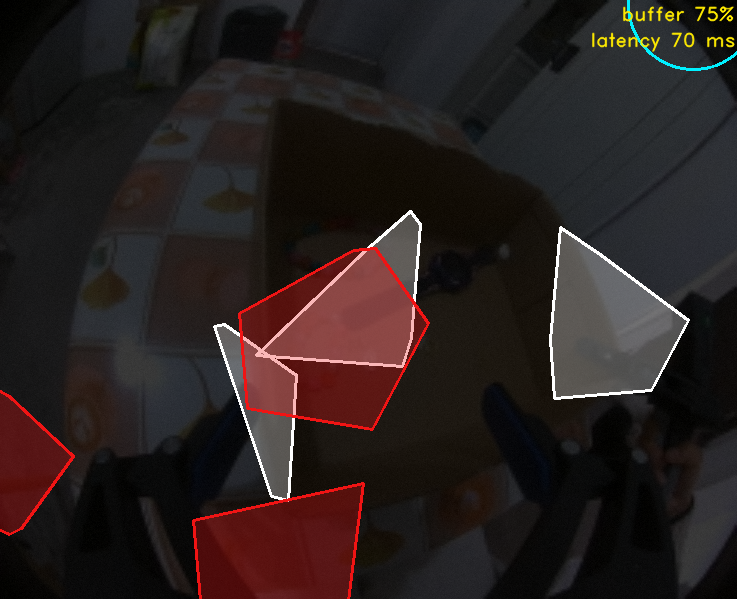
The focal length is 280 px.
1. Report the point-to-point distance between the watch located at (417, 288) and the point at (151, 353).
8.9 in
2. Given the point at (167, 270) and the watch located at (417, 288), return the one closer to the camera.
the point at (167, 270)
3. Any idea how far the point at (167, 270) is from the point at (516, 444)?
9.1 in
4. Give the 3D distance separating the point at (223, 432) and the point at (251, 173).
9.9 in
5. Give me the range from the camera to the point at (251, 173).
9.5 in
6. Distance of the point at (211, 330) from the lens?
6.7 in
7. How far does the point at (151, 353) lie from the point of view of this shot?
5.7 in
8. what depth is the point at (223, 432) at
2.9 in
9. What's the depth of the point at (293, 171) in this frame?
7.8 in
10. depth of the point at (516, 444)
3.0 in
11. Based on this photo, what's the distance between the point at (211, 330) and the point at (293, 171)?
5.3 in
